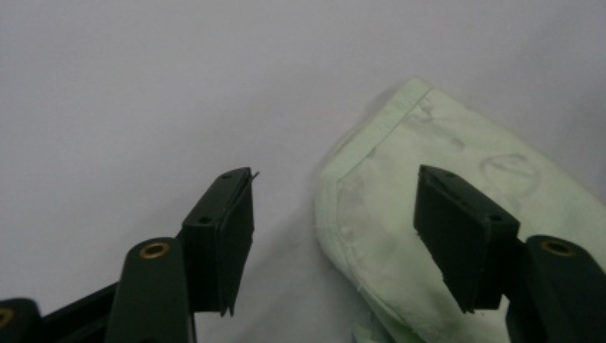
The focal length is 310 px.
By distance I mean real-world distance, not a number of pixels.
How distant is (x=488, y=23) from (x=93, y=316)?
0.889 ft

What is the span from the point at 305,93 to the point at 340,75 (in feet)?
0.089

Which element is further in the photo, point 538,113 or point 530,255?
point 538,113

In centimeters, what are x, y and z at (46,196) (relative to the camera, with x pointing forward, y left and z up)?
(14.0, 11.7, -1.1)

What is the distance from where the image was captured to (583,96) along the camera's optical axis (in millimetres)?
185

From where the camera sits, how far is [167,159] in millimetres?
152

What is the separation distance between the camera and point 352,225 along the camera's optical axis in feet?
0.371

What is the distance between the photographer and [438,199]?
0.288 ft

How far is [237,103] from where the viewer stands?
0.565 feet

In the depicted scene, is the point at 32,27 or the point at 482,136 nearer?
the point at 482,136

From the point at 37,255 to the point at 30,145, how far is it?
0.061 m

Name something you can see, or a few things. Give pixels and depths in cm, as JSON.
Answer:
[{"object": "cloth", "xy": [399, 215], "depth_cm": 11.7}]

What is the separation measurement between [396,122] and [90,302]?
0.446ft

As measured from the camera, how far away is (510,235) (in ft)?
0.226

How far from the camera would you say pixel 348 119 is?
16.9 cm

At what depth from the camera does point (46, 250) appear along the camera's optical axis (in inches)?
5.01

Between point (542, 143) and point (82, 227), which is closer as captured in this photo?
point (82, 227)

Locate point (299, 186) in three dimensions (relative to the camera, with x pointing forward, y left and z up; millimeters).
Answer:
(147, 2, -7)
